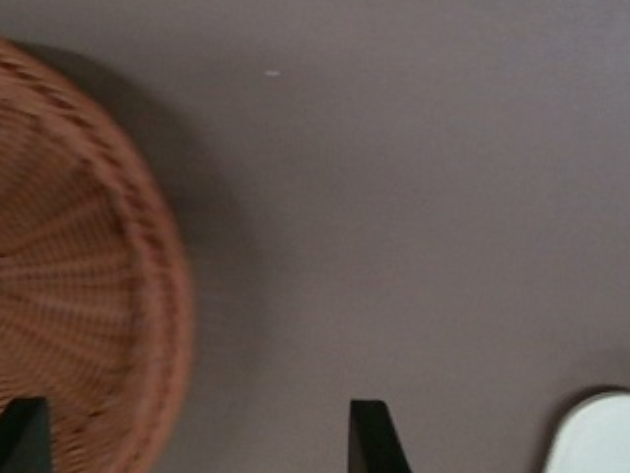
Distance of pixel [133, 208] from the lens? Use centimeters. Leave out the unit.
Answer:
36.1
Tell which is farther away: pixel [226, 461] or pixel [160, 57].
Answer:
pixel [226, 461]
Pixel [226, 461] and pixel [210, 290]: distance? Use centimeters. Leave out the unit.
Answer:
10.5
How far from the camera would you say pixel [3, 158] is? Use centimeters. Leave out the unit.
Answer:
40.6
Is pixel [210, 290] less than 24 cm from the camera? Reply YES or NO.
Answer:
NO.
Could you work out the distance between pixel [381, 172] and pixel [133, 208]? Use centimeters. Leave out the unit.
Answer:
13.0
what depth is pixel [381, 172] at
Use centimeters. Leave out the unit.
Answer:
40.8
